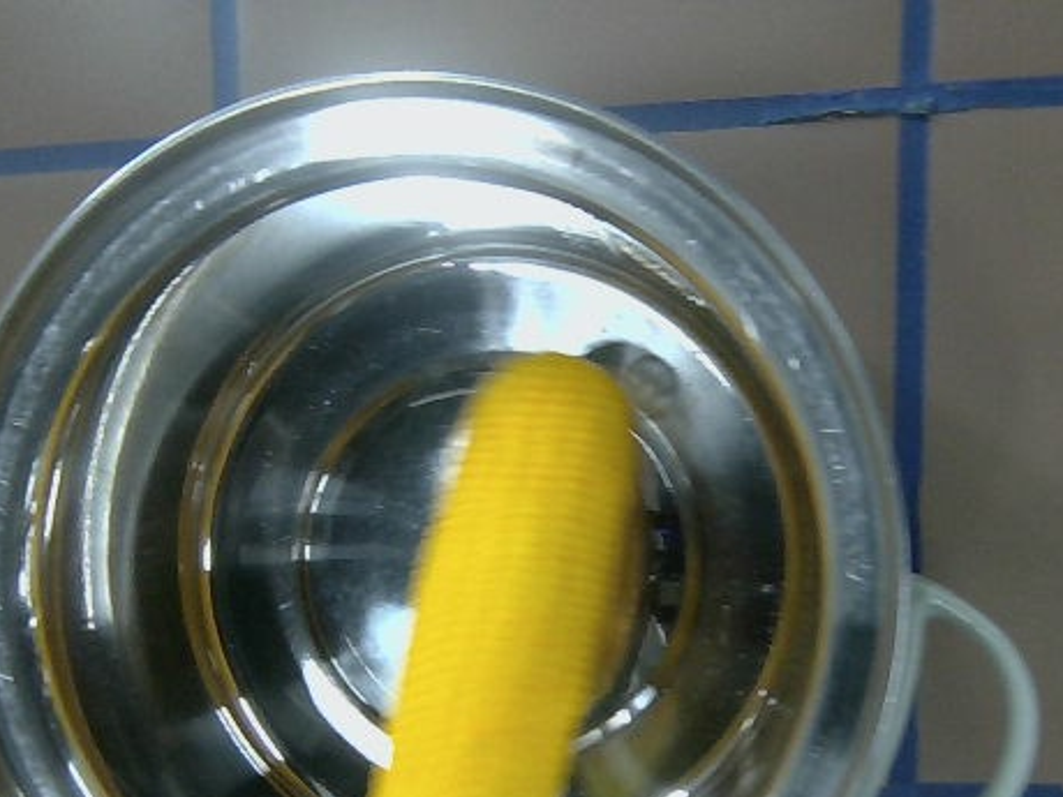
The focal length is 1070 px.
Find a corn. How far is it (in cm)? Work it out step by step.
Location: (528, 564)
Endpoints: (411, 647), (592, 701)
Size in pixels = sqrt((592 - 411)^2 + (701 - 647)^2) = 189 px
Actual size: about 4.5 cm
Depth = focal length * actual size / size in pixels = 1070 * 4.5 / 189 = 25.5 cm
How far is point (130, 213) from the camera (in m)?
0.259
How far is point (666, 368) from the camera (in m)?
0.317
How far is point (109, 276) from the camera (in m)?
0.263
